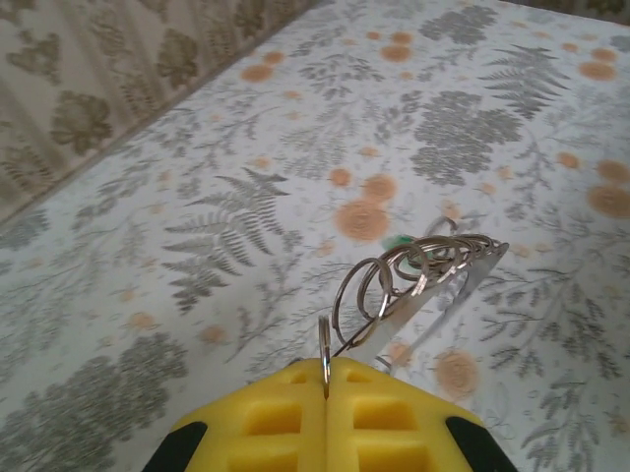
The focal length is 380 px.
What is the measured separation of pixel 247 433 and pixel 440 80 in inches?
18.73

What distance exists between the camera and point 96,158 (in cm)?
40.7

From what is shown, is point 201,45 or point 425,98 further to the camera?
point 201,45

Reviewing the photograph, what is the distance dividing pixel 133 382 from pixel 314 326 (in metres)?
0.13

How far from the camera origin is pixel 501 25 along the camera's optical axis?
0.53m

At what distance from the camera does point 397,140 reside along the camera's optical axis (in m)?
0.40

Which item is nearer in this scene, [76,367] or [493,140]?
[76,367]

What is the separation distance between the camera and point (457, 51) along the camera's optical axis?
1.617 feet

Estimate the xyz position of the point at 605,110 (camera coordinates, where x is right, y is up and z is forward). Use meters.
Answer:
(0.310, 0.136, 0.410)

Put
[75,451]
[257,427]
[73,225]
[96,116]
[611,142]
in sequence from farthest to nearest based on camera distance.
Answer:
[96,116] > [611,142] > [73,225] > [75,451] > [257,427]

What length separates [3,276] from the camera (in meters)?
0.32

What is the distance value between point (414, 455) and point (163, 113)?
46.7 cm

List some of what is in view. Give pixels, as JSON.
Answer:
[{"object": "keyring", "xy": [409, 270]}]

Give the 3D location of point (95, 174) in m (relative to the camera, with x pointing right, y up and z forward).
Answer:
(-0.226, 0.063, 0.386)

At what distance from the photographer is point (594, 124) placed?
15.60 inches

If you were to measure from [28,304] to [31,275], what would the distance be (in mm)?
28

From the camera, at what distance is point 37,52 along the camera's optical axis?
34.3cm

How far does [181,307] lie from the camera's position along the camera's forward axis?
29.3 centimetres
